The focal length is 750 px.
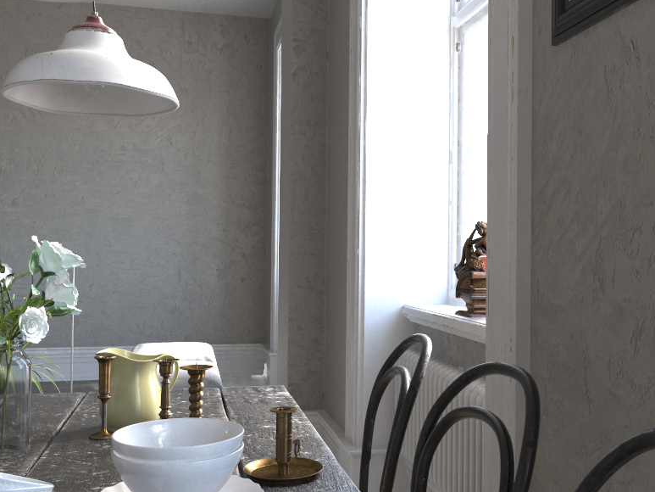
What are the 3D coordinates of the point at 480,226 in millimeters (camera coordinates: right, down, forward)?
(521, -65, 2534)

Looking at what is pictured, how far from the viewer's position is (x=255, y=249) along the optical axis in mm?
6992

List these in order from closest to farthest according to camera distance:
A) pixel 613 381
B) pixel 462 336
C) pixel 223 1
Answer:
pixel 613 381
pixel 462 336
pixel 223 1

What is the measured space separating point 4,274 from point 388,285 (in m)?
1.84

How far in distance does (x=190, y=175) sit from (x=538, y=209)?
18.4ft

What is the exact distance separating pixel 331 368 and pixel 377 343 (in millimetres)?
754

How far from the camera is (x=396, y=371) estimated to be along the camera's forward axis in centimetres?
188

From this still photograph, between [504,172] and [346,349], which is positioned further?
[346,349]

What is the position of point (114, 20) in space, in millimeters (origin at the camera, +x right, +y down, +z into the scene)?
(-1874, -1991, 6790)

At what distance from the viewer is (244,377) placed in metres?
6.85

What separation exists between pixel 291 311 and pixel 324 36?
1.48 meters

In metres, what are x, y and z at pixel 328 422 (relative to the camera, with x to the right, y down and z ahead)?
(0.01, 0.86, 3.68)

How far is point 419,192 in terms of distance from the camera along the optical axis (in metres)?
3.17

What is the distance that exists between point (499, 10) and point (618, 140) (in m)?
0.58

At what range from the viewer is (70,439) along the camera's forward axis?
1.58m

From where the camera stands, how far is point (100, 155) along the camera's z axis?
676 cm

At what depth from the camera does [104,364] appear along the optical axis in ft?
5.24

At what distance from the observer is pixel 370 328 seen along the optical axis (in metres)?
3.12

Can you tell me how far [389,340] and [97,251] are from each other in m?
4.28

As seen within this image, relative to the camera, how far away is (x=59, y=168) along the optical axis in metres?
6.70

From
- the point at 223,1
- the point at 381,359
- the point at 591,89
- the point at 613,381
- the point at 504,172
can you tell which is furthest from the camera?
the point at 223,1

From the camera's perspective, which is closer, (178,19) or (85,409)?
(85,409)

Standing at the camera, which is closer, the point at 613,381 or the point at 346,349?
the point at 613,381
